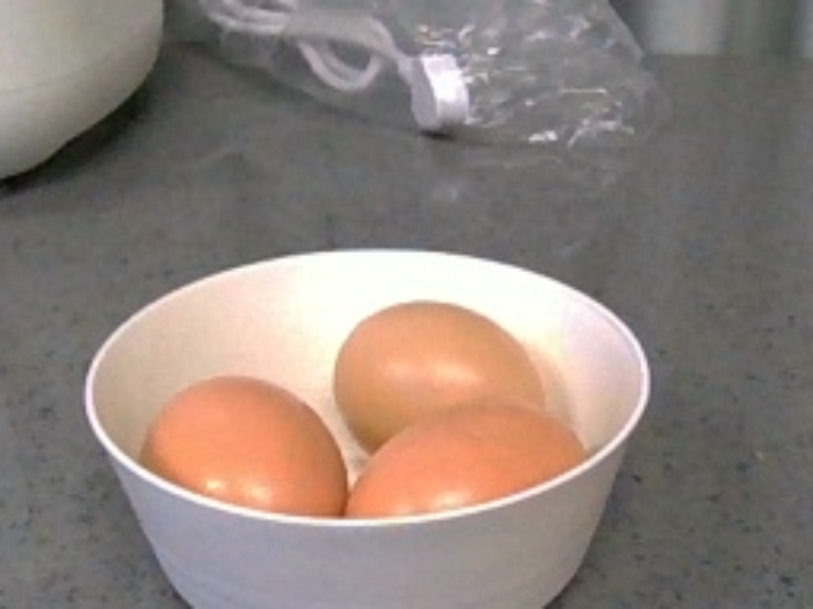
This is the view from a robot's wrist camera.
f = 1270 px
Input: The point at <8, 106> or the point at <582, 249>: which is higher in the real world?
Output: The point at <8, 106> is higher.
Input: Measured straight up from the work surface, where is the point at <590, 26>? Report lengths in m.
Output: Its height is 0.042 m.
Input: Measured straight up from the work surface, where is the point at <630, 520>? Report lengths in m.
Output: It's 0.000 m up.
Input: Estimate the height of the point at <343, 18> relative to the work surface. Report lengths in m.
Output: Its height is 0.035 m.
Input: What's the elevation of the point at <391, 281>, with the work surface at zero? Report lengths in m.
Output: Its height is 0.043 m.
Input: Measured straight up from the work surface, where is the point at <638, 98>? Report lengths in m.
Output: It's 0.017 m up.
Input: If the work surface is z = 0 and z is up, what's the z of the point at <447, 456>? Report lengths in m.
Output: Its height is 0.043 m.
